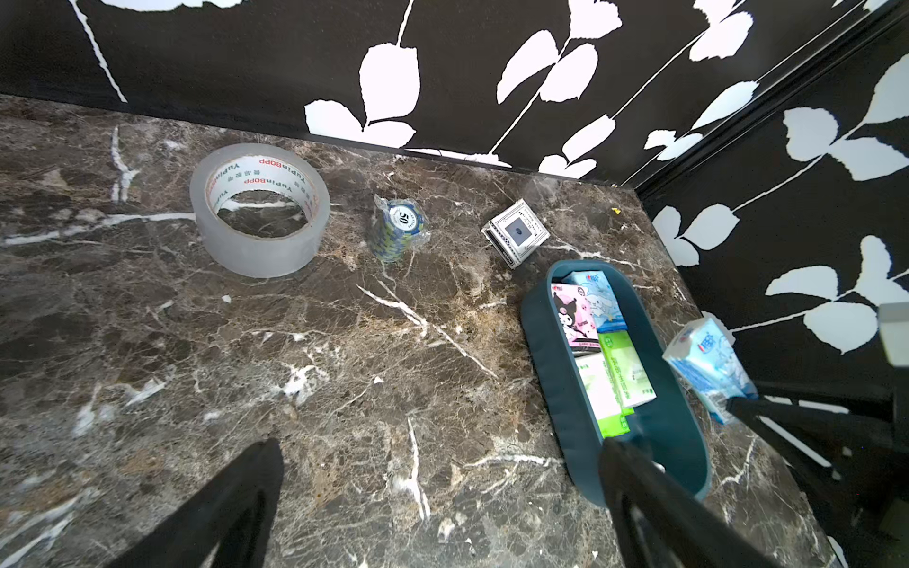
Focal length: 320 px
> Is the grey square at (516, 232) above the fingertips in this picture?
Yes.
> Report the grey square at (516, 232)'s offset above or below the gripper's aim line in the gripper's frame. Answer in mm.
The up/down offset of the grey square at (516, 232) from the tool axis, in the gripper frame, is 56 millimeters down.
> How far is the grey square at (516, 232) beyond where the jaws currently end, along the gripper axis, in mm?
About 342 millimeters.
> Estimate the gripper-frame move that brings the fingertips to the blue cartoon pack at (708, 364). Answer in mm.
You'd move 223 millimeters right, 98 millimeters down and 148 millimeters forward.
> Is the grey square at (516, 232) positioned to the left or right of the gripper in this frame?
The answer is right.
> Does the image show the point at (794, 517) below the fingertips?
Yes.
